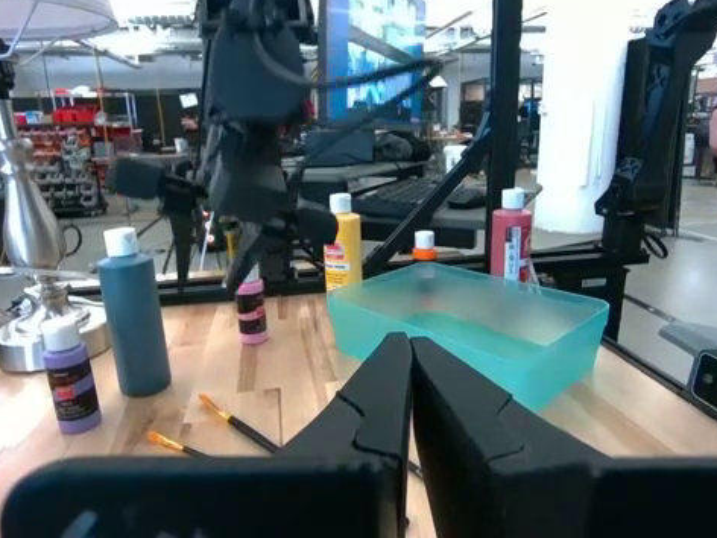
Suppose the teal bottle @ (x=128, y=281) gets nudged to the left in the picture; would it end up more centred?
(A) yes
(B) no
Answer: (B)
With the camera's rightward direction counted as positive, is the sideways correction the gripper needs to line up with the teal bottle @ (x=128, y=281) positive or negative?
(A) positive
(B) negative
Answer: (B)
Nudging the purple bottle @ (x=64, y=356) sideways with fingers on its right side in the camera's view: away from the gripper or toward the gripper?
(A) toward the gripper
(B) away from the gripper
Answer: (B)
